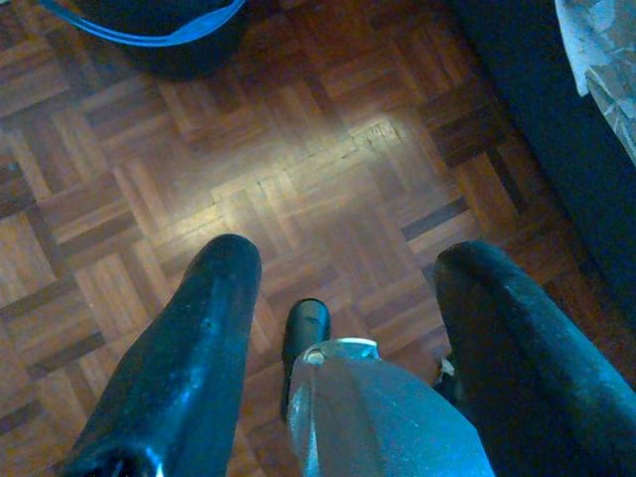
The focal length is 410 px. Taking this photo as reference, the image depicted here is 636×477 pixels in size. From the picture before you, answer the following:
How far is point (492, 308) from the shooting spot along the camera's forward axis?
74mm

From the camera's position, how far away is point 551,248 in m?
0.685

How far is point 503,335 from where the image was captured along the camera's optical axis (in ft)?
0.228

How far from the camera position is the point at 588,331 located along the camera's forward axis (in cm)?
67.6

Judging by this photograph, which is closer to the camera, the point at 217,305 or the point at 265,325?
the point at 217,305

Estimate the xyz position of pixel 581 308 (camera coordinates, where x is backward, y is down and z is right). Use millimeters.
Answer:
(-679, 123, 448)

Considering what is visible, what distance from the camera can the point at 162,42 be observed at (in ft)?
1.625

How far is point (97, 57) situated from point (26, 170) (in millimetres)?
221

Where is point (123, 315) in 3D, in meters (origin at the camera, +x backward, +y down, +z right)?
(-0.639, 0.126, -0.311)

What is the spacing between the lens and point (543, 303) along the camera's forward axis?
70 mm

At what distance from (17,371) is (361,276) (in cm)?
56.2

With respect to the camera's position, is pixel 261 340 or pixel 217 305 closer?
pixel 217 305

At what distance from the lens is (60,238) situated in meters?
0.647

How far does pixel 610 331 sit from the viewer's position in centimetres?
67.8

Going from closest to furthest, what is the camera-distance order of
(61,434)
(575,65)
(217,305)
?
(217,305), (575,65), (61,434)

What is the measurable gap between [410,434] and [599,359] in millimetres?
102

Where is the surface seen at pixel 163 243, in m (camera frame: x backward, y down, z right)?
(-0.649, 0.012, -0.251)

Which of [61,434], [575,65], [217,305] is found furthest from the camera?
[61,434]

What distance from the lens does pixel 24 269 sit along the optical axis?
64.1 centimetres

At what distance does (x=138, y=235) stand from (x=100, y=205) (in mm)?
81

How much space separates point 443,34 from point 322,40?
0.707 ft

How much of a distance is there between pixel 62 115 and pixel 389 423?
0.733 metres
